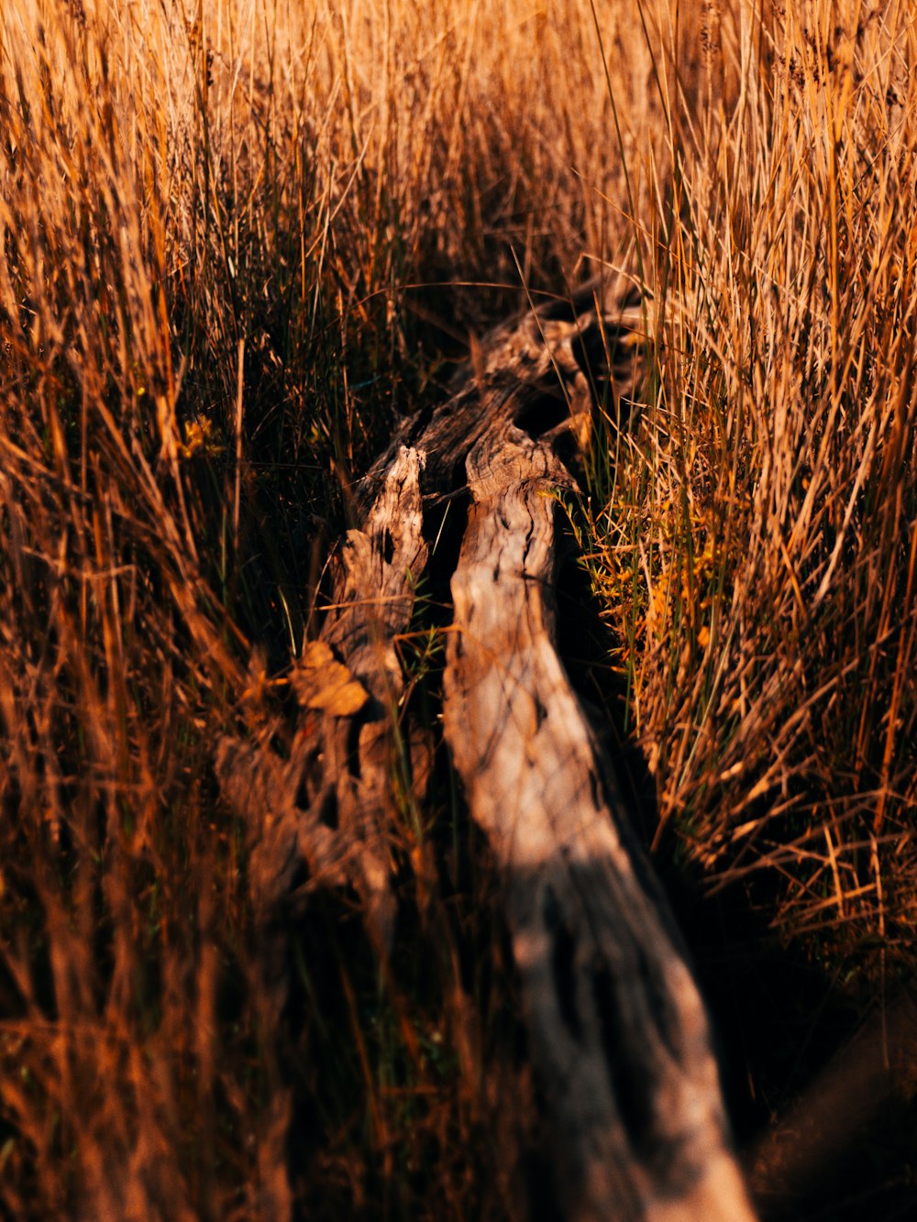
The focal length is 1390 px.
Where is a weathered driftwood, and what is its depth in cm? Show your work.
Location: (579, 875)
Opposite edges: (475, 447), (664, 1217)
Span in pixels = √((664 - 475)² + (1217 - 447)²) = 793 px
Physical span ≈ 86.4 cm
Depth = focal length · physical span / span in pixels = 1390 · 86.4 / 793 = 151.4 cm
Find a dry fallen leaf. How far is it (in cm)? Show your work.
Location: (326, 683)
Opposite edges: (303, 655), (356, 711)
Span in pixels = √((356 - 303)² + (711 - 655)²) = 77 px
Physical span ≈ 9.9 cm
Depth = focal length · physical span / span in pixels = 1390 · 9.9 / 77 = 178.7 cm
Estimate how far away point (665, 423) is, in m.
2.130
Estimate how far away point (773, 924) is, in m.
1.690
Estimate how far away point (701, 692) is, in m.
1.800
